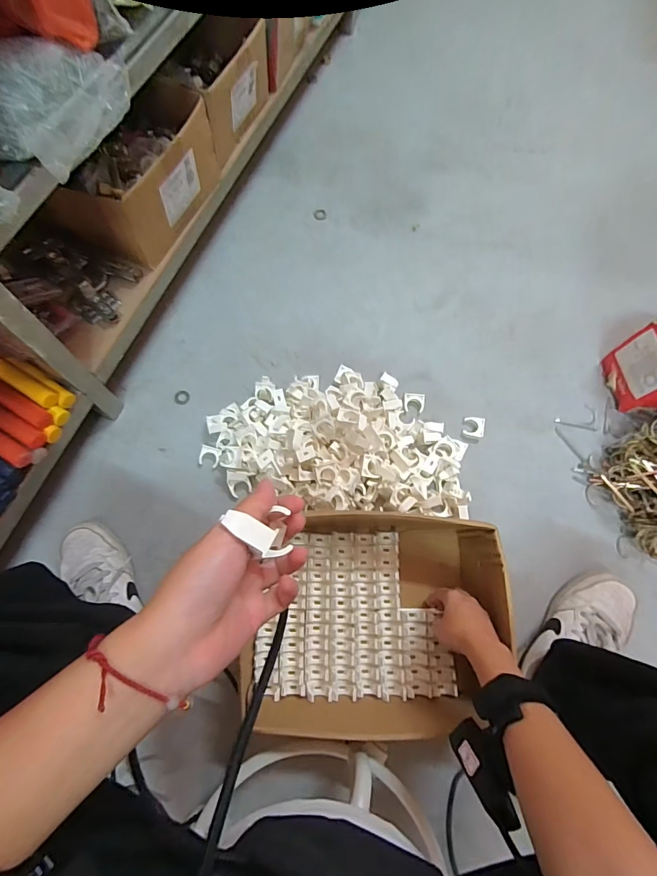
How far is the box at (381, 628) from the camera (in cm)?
51.2
